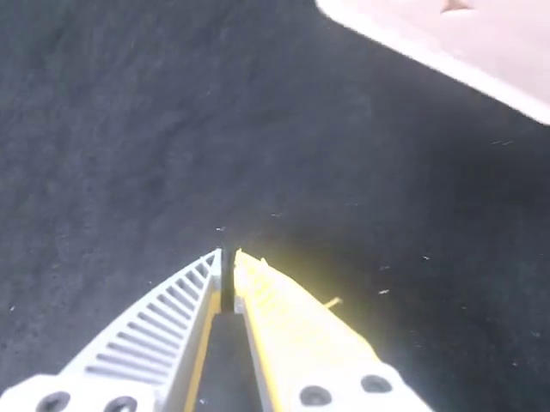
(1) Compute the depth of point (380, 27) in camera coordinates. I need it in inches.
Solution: 7.6 inches.
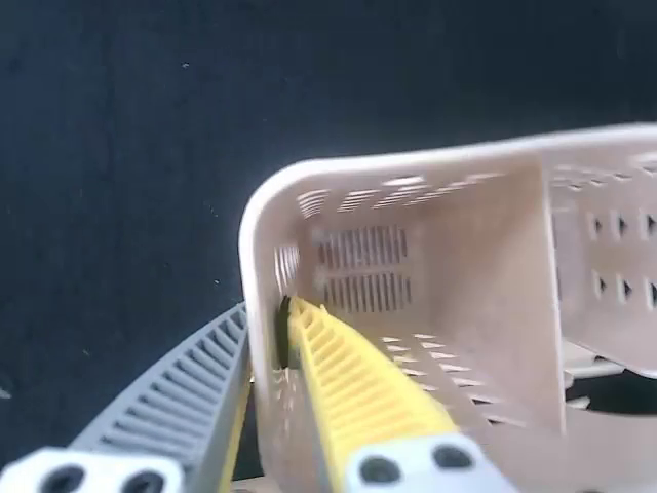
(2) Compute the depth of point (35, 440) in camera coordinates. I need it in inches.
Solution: 9.9 inches.
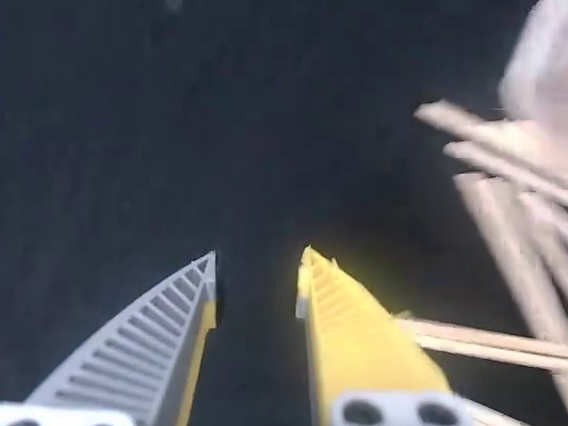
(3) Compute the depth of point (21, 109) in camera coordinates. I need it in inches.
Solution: 8.3 inches.
